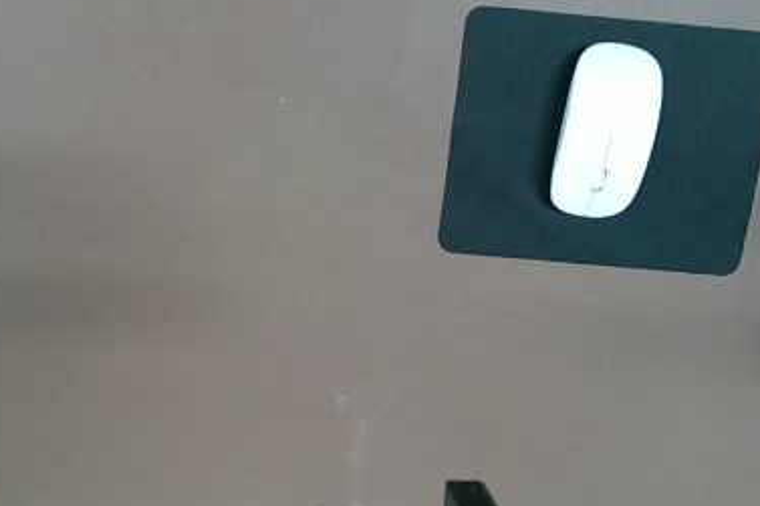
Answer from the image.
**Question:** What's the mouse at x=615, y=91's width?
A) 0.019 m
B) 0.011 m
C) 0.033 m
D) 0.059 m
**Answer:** D

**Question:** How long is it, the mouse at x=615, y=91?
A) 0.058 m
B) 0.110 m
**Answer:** B

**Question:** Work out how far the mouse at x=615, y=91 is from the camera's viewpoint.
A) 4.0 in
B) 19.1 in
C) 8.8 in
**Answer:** B

